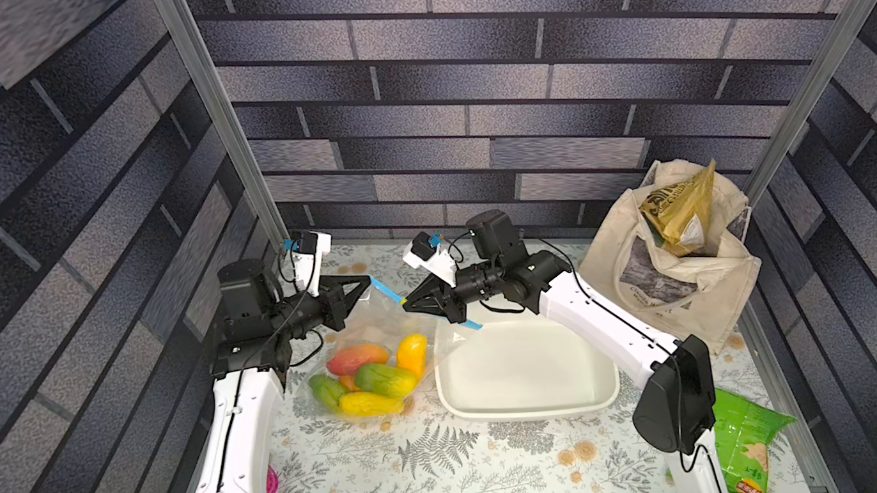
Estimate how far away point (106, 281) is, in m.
0.683
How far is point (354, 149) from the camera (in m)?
1.066
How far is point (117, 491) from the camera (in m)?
0.710
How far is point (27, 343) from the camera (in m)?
0.564
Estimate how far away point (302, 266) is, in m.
0.670
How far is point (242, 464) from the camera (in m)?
0.446
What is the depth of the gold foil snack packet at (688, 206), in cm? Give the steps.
Edges: (673, 179), (704, 234)
True size ≈ 14.1 cm
Size in pixels = √((704 - 673)² + (234 - 179)²) = 63 px
Focal length ≈ 460 px
Depth = focal length × true size / size in pixels = 460 × 14.1 / 63 = 103.0 cm
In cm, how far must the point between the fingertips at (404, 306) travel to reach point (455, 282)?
10.8
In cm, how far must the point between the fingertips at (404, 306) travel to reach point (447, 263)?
12.1
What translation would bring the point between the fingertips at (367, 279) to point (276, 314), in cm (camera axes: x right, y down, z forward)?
-9.5, 4.9, -12.2
